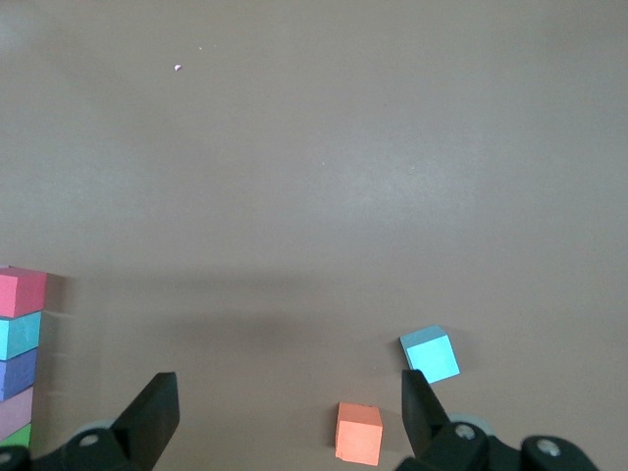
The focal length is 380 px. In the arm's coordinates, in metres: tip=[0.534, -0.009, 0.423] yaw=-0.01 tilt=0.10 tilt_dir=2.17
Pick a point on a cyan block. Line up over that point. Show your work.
Cyan block: pixel (428, 348)
Where the gripper would land: (323, 266)
Error right in the image ≈ 0.149 m
Error up in the image ≈ -0.113 m
Image right, in the arm's axes = (cos(yaw), sin(yaw)) = (cos(-0.01), sin(-0.01)) = (1.000, -0.010)
Image up, in the arm's axes = (-sin(yaw), cos(yaw)) = (0.010, 1.000)
Move = error right × image right + error up × image up = 0.149 × (1.000, -0.010) + (-0.113) × (0.010, 1.000) = (0.148, -0.114) m
New position = tip + move = (0.534, -0.009) + (0.148, -0.114) = (0.682, -0.123) m
Length of the move = √(0.148² + (-0.114)²) = 0.187 m
Already lined up (within 0.02 m)? 0.187 ≥ 0.02, so no
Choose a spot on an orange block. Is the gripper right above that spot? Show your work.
Orange block: pixel (358, 427)
Where the gripper would land: (323, 266)
Error right in the image ≈ 0.051 m
Error up in the image ≈ -0.229 m
Image right, in the arm's axes = (cos(yaw), sin(yaw)) = (cos(-0.01), sin(-0.01)) = (1.000, -0.010)
Image up, in the arm's axes = (-sin(yaw), cos(yaw)) = (0.010, 1.000)
Move = error right × image right + error up × image up = 0.051 × (1.000, -0.010) + (-0.229) × (0.010, 1.000) = (0.049, -0.230) m
New position = tip + move = (0.534, -0.009) + (0.049, -0.230) = (0.583, -0.239) m
Length of the move = √(0.049² + (-0.230)²) = 0.235 m
Lined up (within 0.02 m)? 0.235 ≥ 0.02, so no
